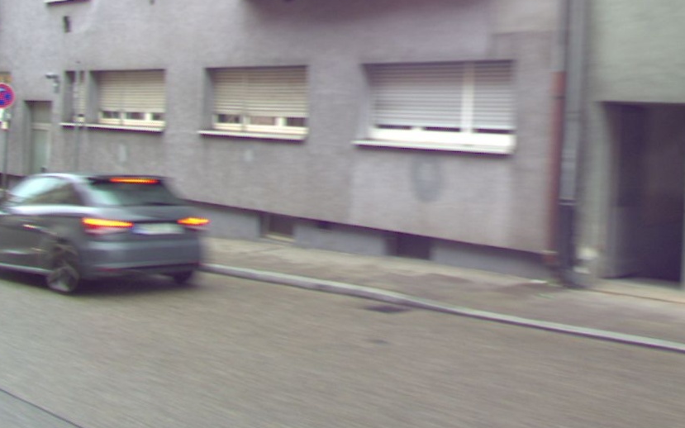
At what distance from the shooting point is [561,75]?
31.3 ft

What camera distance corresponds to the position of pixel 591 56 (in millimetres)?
9344

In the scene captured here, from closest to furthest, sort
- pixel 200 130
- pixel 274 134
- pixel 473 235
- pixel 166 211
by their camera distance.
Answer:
pixel 166 211, pixel 473 235, pixel 274 134, pixel 200 130

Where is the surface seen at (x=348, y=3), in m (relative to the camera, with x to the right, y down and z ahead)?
(0.10, -3.15, 12.59)

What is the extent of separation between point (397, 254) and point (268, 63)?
13.4 feet

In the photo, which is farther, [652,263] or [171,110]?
[171,110]

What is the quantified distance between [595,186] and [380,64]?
4.31m

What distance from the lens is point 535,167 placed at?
10.0 meters

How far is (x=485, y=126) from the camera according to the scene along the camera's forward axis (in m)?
10.9

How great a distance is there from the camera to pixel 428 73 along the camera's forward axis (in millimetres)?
11693

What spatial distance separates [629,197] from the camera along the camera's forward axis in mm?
9906

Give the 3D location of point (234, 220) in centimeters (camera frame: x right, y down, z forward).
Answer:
(-119, 5, 953)

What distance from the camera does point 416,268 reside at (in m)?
11.1

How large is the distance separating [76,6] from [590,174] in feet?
43.6

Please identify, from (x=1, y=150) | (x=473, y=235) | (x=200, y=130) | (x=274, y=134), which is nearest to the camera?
(x=473, y=235)

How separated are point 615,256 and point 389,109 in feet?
13.7

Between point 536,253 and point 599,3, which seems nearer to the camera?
point 599,3

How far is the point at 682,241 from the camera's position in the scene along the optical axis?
11768mm

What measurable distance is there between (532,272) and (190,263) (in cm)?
417

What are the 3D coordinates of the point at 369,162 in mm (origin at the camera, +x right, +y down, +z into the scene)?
(422, -742, 12274)

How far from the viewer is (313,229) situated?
13.5 meters

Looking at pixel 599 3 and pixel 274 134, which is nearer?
pixel 599 3

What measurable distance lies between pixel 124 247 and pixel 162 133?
26.0ft
